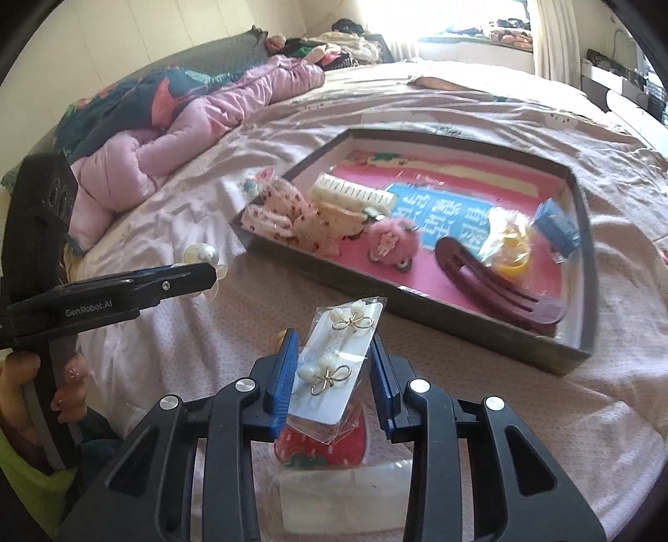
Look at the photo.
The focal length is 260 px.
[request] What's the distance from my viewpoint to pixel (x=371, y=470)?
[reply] ~9.5 cm.
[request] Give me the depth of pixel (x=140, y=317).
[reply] ~21.6 cm.
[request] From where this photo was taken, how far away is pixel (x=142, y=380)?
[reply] ~16.9 cm.
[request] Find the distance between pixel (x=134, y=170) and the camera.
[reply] ~49.2 cm.
